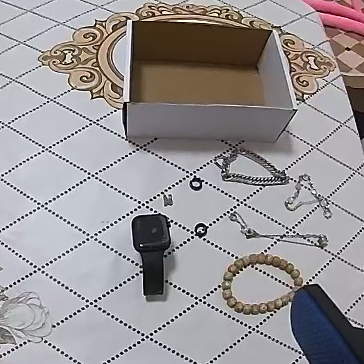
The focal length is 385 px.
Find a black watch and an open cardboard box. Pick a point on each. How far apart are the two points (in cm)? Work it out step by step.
Black watch: at (152, 250), depth ≈ 33.9 cm
Open cardboard box: at (206, 81), depth ≈ 47.1 cm
Gap across the image ≈ 20.3 cm
Depth gap = 47.1 - 33.9 = 13.2 cm
Straight-line distance = √(gap across the image² + depth gap²) = √(20.3² + 13.2²) = 24.2 cm
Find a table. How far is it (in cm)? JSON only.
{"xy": [28, 150], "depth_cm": 43.1}
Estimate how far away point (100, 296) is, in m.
0.365
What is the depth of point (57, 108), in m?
0.455
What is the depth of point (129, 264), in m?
0.379
